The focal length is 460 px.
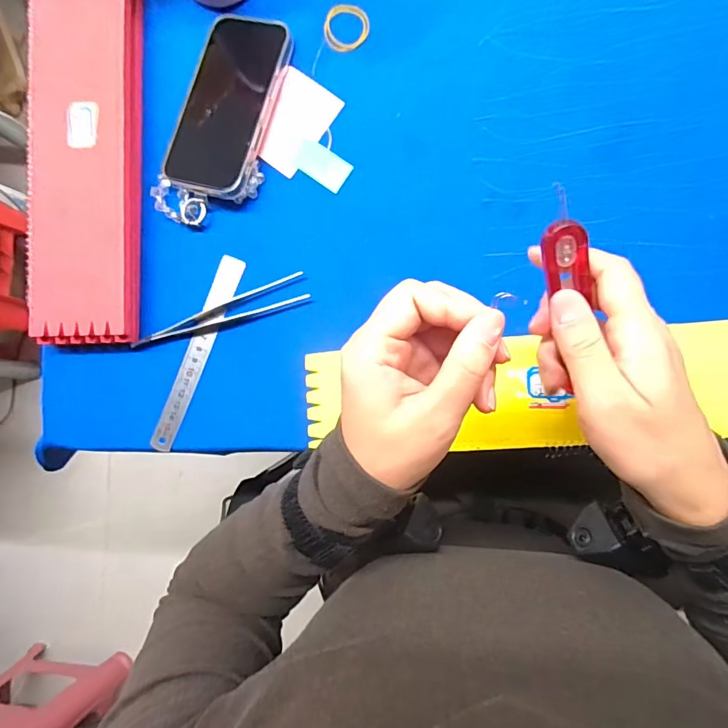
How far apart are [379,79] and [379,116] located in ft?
0.102

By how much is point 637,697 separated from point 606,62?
42.0cm

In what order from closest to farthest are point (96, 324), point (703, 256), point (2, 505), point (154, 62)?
1. point (703, 256)
2. point (96, 324)
3. point (154, 62)
4. point (2, 505)

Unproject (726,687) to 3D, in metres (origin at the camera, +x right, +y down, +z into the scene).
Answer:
(0.171, 0.153, 0.200)

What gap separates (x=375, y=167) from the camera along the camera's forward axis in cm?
37.9

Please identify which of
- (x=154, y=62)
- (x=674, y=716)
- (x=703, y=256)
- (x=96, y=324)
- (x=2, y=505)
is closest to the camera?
(x=674, y=716)

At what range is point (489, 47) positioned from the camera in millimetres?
372

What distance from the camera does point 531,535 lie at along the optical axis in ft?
1.283

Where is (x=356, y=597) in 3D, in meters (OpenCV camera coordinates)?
(-0.004, 0.140, 0.265)

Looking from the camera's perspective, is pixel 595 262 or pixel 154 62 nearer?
pixel 595 262

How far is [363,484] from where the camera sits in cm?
22.2

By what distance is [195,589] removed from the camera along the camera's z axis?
0.317m

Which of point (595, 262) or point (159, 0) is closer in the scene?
point (595, 262)

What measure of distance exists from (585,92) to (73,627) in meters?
1.517

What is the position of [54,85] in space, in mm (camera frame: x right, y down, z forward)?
(-254, -227, 400)

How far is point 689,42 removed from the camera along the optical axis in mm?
347

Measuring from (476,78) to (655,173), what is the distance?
0.156m

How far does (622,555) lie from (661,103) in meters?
0.328

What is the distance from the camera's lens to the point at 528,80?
0.367 metres

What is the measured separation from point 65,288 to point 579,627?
0.439m

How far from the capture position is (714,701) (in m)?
0.190

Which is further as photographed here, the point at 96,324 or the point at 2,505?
the point at 2,505

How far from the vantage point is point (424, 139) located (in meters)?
0.374
